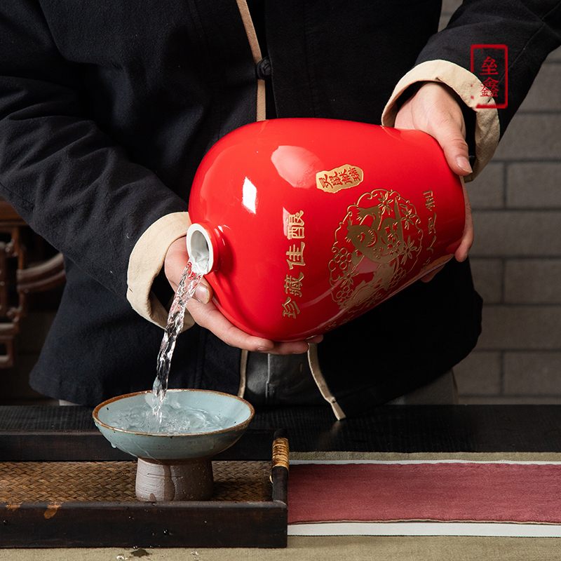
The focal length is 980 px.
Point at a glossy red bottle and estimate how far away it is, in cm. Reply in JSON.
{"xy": [320, 221], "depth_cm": 82.9}
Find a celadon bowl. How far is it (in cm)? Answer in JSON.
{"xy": [174, 451], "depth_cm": 83.5}
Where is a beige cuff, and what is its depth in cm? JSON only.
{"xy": [468, 98], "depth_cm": 97.1}
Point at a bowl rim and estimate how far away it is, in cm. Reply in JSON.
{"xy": [170, 434], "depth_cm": 83.1}
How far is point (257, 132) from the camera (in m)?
0.866
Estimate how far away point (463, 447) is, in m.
1.013
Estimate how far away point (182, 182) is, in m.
1.112
